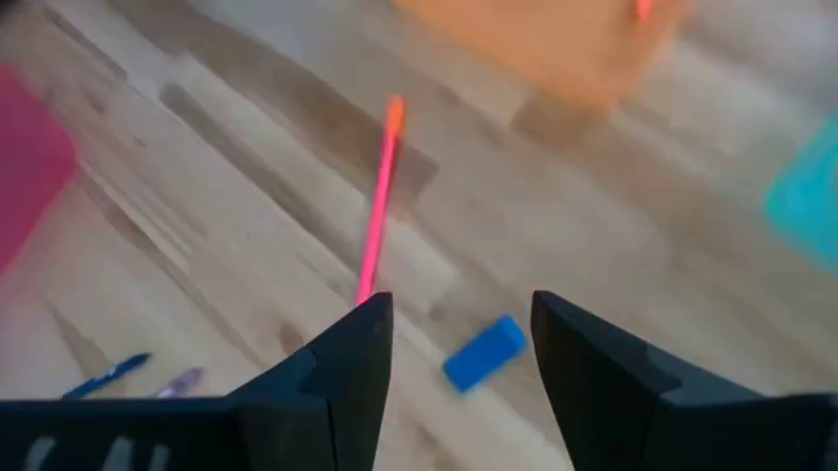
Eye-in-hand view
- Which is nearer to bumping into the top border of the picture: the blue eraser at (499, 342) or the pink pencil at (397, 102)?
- the pink pencil
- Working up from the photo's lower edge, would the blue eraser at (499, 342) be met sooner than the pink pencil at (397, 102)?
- yes
